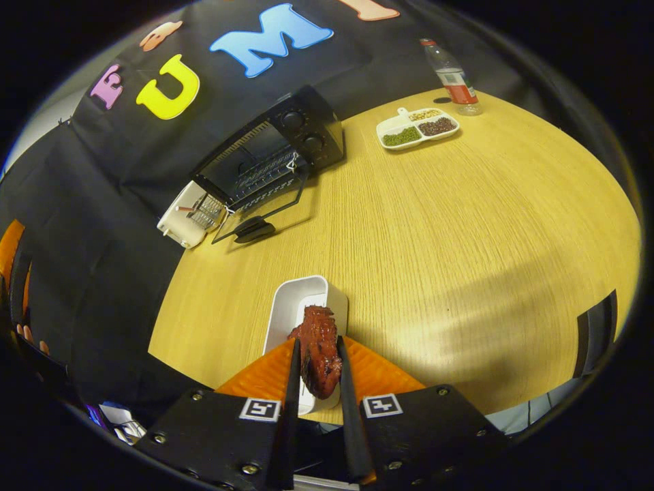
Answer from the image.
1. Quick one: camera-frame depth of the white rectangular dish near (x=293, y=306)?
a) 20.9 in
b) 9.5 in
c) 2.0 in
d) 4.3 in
b
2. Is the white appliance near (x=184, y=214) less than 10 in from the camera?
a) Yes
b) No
b
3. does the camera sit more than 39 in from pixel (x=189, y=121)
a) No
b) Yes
a
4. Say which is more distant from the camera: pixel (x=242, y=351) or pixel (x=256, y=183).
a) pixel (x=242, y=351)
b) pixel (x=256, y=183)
b
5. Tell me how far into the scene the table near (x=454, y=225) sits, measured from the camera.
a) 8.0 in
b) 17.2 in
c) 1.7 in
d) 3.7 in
a
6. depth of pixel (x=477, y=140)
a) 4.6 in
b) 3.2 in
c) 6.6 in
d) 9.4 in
d
